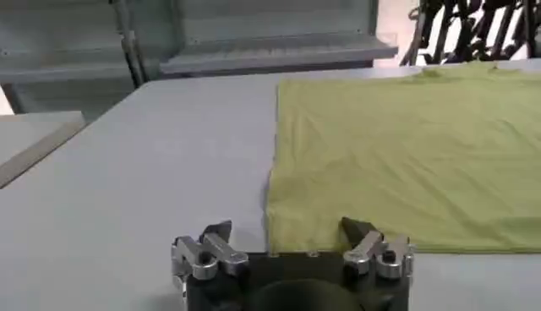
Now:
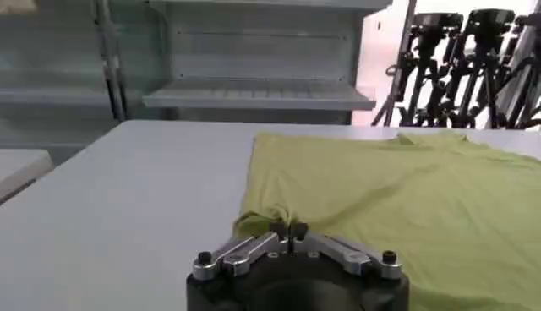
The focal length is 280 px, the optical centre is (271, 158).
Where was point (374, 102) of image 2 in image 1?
[396, 48]
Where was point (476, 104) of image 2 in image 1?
[512, 42]
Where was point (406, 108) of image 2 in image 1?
[431, 54]
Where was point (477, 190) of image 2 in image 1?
[513, 112]
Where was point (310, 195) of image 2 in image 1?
[337, 127]
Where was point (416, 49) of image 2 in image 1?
out of view
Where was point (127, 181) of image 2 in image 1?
[159, 129]
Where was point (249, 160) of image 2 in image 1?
[273, 103]
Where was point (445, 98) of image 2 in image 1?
[476, 38]
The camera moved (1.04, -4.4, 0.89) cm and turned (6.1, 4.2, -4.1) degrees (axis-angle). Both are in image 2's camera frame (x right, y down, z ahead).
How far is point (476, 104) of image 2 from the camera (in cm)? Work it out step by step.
Match in image 1: (512, 42)
Lens distortion: small
Corrected for the turn = (512, 42) rotated by (-6.1, -4.2, 4.1) degrees = (477, 96)
Disparity in y = 96 - 104 = -8 px, too small to triangulate
Estimated depth: about 140.6 cm
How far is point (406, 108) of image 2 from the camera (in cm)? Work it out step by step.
Match in image 1: (431, 54)
Lens distortion: small
Corrected for the turn = (431, 54) rotated by (-6.1, -4.2, 4.1) degrees = (406, 100)
Disparity in y = 100 - 108 = -8 px, too small to triangulate
Estimated depth: about 134.3 cm
